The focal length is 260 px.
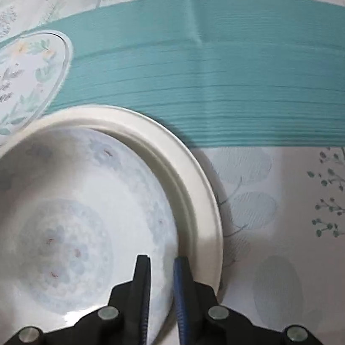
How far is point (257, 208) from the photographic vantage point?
0.571 feet

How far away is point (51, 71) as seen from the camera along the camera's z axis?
10.08 inches

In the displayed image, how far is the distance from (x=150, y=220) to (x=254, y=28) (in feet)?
0.75

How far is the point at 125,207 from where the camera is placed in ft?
0.54

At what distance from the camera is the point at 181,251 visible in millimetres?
153

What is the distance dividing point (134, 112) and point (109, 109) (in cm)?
2.1

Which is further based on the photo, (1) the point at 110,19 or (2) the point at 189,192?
(1) the point at 110,19

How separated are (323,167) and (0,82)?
14.56 inches

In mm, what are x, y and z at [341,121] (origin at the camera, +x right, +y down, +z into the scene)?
(149, -48, 190)

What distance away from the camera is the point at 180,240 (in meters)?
0.16

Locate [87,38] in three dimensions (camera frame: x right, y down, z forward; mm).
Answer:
(-99, -163, 268)

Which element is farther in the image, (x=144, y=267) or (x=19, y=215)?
(x=19, y=215)

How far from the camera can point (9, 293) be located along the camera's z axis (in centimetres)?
15.4

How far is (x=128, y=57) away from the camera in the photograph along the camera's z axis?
24.3 centimetres

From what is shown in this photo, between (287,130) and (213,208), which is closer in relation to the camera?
(213,208)

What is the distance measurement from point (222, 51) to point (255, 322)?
235 millimetres

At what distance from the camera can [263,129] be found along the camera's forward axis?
195 millimetres

